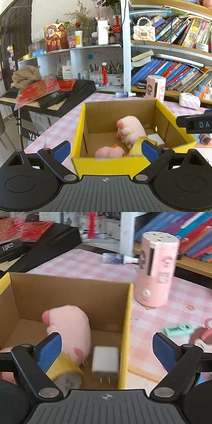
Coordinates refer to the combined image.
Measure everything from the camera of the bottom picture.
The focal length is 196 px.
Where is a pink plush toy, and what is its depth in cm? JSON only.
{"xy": [69, 321], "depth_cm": 30.4}
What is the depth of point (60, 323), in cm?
30.2
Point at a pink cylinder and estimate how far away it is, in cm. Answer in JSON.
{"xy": [157, 270], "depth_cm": 39.5}
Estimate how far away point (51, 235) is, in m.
0.71
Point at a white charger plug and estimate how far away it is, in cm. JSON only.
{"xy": [106, 359], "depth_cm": 29.4}
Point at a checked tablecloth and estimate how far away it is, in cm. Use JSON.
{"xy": [165, 325], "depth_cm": 40.3}
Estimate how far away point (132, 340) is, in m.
0.37
